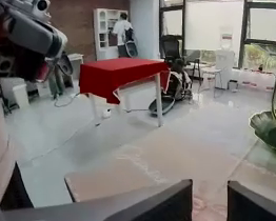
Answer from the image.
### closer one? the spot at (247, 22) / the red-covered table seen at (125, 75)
The red-covered table seen at (125, 75)

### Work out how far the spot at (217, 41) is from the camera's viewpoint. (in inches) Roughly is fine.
About 132 in

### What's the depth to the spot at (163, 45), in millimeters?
About 3949 mm

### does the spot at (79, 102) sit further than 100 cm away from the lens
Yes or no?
Yes

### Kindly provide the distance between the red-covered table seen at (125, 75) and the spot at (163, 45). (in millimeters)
About 2922 mm

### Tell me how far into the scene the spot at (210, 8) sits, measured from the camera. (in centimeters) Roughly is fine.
About 322 cm

